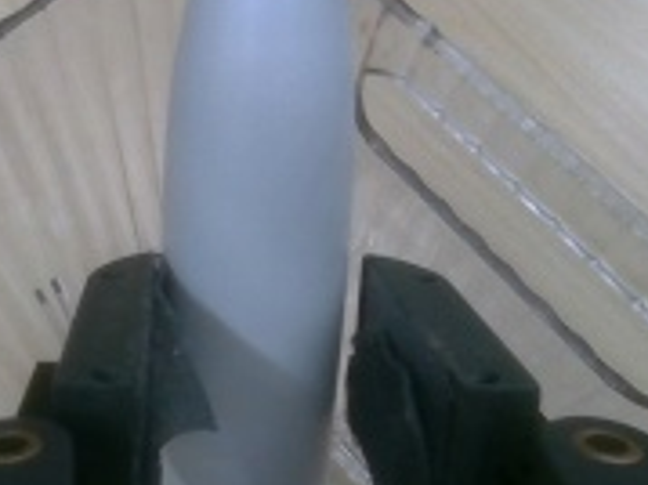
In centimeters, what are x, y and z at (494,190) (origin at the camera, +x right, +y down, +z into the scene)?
(4.5, -1.4, 22.6)

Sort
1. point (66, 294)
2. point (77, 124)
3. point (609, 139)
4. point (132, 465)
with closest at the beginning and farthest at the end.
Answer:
1. point (132, 465)
2. point (66, 294)
3. point (77, 124)
4. point (609, 139)

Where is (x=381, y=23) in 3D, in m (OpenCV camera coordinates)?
(0.016, -0.065, 0.243)

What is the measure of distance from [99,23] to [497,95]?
4.66 inches

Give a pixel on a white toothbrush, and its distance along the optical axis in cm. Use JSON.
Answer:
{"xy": [255, 280], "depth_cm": 8.4}

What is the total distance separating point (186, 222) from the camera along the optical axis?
85 millimetres

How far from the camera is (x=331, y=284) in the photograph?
0.290 feet

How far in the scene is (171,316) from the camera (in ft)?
0.292

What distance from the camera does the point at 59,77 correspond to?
21.8 cm

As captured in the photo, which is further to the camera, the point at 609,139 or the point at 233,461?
the point at 609,139

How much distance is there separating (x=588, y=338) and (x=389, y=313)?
0.133 meters

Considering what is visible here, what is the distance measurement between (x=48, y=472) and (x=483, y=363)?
0.042 m

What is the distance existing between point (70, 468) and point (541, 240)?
0.178 meters

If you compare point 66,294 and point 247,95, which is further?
point 66,294

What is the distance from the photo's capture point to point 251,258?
83 mm

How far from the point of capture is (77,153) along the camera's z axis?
209 mm

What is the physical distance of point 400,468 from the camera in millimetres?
84

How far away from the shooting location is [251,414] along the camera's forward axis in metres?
0.088
